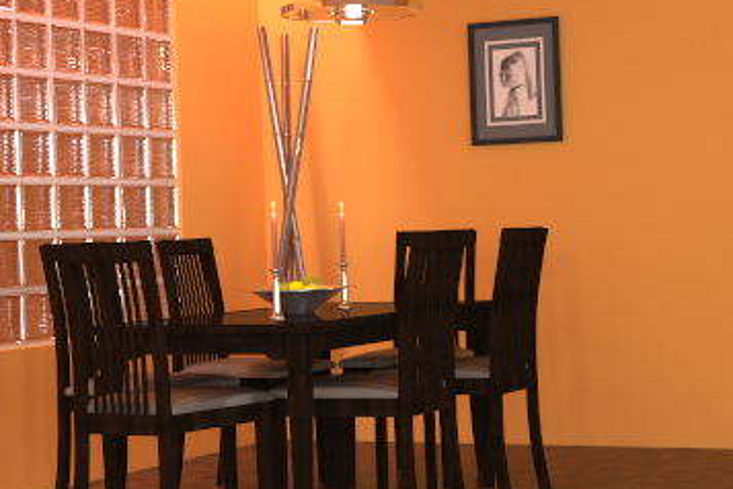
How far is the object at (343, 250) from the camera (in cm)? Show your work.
Endpoints: (342, 201), (345, 312)
Actual size ≈ 33.5 cm
Size in pixels = √((345 − 342)² + (312 − 201)²) = 111 px
Focal length ≈ 1820 px
Distance from the camera = focal length × actual size ÷ size in pixels = 1820 × 33.5 ÷ 111 = 549.3 cm
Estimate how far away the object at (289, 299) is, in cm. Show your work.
Endpoints: (249, 294), (338, 298)
Actual size ≈ 25.6 cm
Size in pixels = √((338 − 249)² + (298 − 294)²) = 89 px
Distance from the camera = focal length × actual size ÷ size in pixels = 1820 × 25.6 ÷ 89 = 523.5 cm
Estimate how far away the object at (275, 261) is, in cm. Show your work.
Endpoints: (272, 203), (277, 319)
Actual size ≈ 31.5 cm
Size in pixels = √((277 − 272)² + (319 − 203)²) = 116 px
Distance from the camera = focal length × actual size ÷ size in pixels = 1820 × 31.5 ÷ 116 = 494.2 cm
